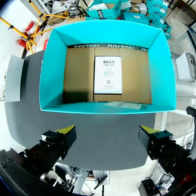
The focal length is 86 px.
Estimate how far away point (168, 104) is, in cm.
22.8
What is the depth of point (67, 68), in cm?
34.0
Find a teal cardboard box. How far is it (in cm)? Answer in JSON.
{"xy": [55, 73], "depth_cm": 26.8}
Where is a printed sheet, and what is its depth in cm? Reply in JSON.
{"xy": [108, 74], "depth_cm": 34.8}
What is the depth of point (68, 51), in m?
0.338
